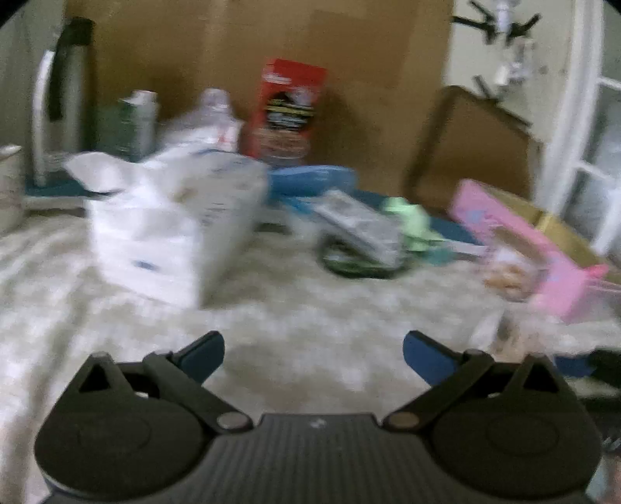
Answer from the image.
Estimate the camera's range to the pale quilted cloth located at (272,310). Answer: 182 mm
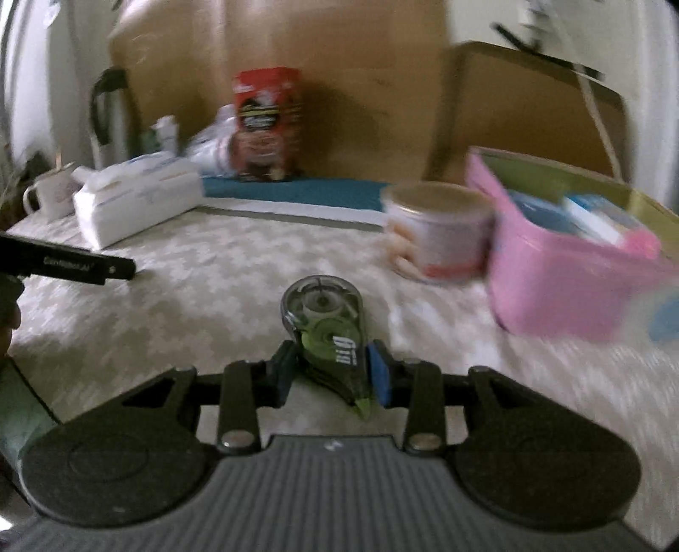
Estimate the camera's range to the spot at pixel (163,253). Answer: 263 mm
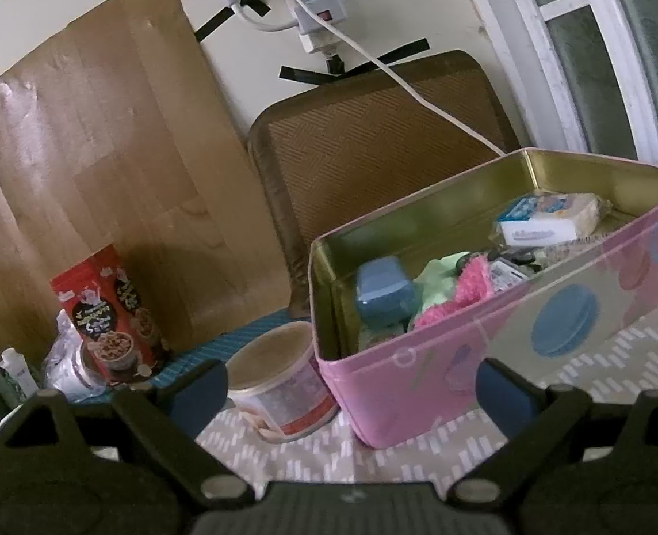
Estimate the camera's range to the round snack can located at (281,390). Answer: 277 mm
